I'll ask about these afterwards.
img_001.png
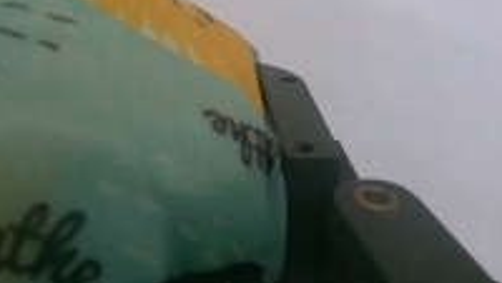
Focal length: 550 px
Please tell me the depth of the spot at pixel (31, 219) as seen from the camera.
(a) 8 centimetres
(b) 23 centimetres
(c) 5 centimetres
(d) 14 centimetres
(c) 5 centimetres
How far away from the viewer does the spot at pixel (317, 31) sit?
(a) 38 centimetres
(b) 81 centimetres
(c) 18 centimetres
(c) 18 centimetres
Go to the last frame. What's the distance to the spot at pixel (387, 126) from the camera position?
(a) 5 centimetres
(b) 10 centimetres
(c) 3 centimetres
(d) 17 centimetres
(d) 17 centimetres
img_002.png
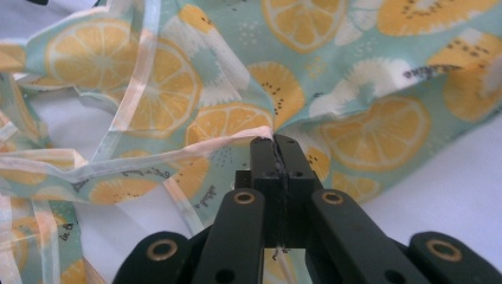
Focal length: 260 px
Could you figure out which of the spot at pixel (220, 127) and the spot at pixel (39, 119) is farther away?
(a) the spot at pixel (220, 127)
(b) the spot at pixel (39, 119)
(b) the spot at pixel (39, 119)
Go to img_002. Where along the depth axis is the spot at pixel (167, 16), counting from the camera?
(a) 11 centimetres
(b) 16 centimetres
(b) 16 centimetres
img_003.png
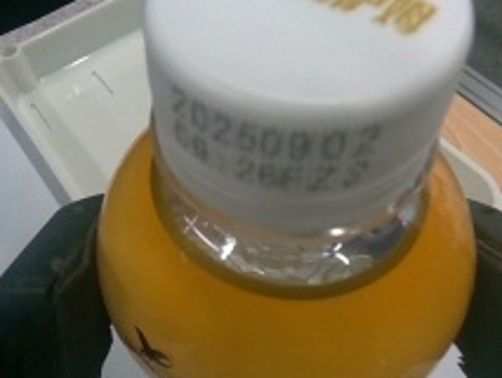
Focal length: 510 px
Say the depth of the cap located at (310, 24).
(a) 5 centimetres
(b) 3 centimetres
(a) 5 centimetres
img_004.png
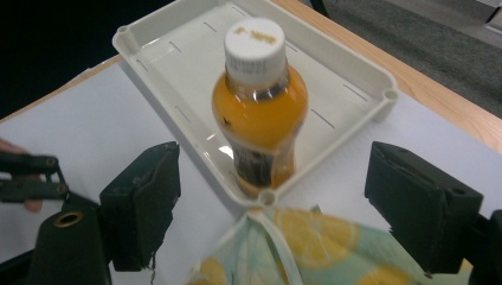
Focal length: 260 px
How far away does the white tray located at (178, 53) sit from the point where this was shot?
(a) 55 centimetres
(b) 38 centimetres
(b) 38 centimetres
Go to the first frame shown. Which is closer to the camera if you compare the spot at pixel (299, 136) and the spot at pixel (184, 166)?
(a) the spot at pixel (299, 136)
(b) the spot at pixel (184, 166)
(b) the spot at pixel (184, 166)
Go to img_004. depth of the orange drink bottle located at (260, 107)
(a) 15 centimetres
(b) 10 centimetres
(a) 15 centimetres
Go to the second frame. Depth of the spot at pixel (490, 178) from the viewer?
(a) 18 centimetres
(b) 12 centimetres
(a) 18 centimetres
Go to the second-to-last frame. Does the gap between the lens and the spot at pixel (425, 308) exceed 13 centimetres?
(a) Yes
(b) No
(b) No
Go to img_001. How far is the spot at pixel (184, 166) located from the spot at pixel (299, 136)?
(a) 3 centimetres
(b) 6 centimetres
(a) 3 centimetres
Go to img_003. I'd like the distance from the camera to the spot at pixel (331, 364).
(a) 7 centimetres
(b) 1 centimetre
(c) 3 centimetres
(a) 7 centimetres
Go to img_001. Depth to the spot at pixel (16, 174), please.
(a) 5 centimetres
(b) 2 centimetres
(a) 5 centimetres
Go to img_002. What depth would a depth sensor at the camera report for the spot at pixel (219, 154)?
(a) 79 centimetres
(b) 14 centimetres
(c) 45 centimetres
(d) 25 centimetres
(b) 14 centimetres
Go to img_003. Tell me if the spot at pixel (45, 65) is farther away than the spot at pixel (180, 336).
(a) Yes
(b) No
(a) Yes
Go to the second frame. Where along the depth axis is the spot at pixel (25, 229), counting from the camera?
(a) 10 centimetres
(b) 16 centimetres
(b) 16 centimetres
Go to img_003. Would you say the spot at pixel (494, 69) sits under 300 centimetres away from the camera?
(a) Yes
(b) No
(a) Yes
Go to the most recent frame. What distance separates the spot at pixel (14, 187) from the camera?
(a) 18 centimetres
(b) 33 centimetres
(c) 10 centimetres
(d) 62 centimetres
(a) 18 centimetres
